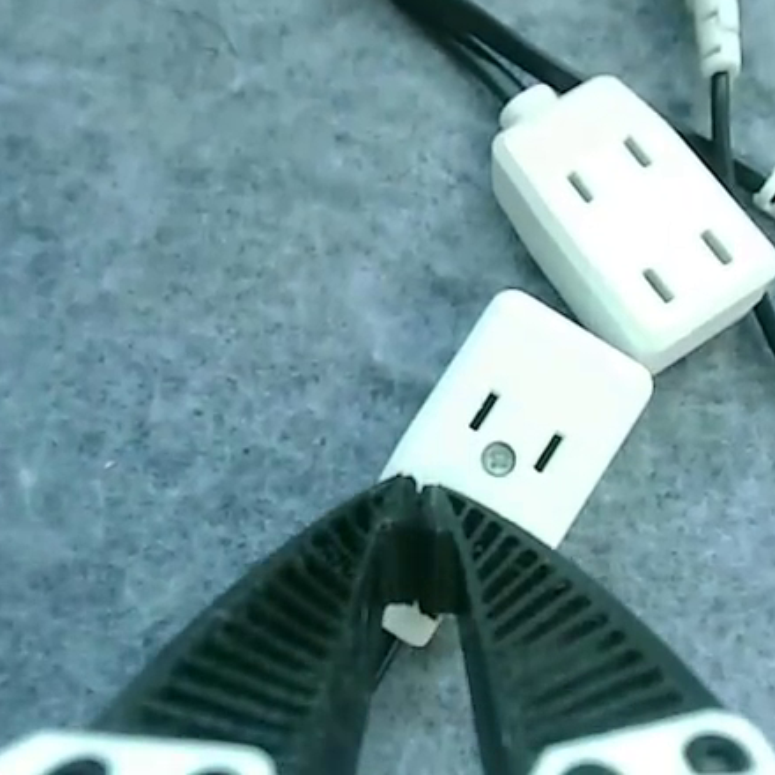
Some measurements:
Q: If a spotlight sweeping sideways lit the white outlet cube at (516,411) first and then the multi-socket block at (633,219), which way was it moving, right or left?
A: right
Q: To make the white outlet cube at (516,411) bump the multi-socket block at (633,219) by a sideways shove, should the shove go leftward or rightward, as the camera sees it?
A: rightward
